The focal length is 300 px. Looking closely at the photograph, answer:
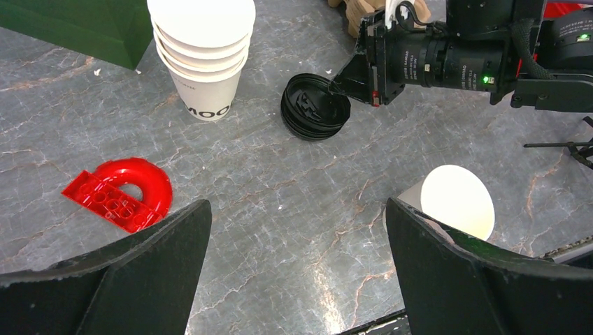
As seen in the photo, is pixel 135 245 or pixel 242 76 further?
pixel 242 76

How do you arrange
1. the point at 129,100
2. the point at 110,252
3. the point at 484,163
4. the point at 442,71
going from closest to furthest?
1. the point at 110,252
2. the point at 442,71
3. the point at 129,100
4. the point at 484,163

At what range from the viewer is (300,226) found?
1.248ft

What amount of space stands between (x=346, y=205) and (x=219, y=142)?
0.186 metres

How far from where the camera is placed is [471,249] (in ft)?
0.277

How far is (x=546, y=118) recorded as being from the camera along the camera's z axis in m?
0.557

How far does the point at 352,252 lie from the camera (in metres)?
0.385

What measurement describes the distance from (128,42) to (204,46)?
0.175 metres

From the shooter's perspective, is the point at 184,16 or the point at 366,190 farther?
the point at 366,190

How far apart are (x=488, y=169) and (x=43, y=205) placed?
0.603 m

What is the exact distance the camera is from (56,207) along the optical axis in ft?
1.058

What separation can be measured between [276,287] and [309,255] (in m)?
0.055

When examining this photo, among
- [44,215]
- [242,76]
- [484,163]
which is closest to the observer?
[44,215]

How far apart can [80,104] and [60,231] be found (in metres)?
0.152

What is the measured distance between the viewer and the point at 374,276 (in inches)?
15.07

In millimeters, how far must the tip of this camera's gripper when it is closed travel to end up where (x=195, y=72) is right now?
197

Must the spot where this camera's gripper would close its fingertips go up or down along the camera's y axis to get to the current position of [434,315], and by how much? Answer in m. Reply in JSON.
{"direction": "down", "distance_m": 0.028}

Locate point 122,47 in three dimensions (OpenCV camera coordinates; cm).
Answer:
(-21.1, -14.3, 35.3)

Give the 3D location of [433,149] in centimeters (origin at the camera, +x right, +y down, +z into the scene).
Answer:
(20.7, -2.9, 47.0)

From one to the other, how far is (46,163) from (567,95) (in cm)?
50.6

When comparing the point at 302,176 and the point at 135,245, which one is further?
the point at 302,176

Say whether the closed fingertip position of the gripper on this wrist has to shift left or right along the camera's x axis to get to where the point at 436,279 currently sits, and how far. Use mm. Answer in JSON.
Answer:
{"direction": "right", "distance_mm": 44}

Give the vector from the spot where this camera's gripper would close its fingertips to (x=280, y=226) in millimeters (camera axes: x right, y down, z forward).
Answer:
(-24, 53, 225)

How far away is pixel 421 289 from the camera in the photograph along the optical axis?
106 millimetres

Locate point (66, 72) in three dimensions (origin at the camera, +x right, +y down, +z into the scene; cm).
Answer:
(-29.1, -12.0, 37.1)

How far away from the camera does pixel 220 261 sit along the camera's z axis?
1.132ft

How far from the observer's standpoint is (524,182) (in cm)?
49.3
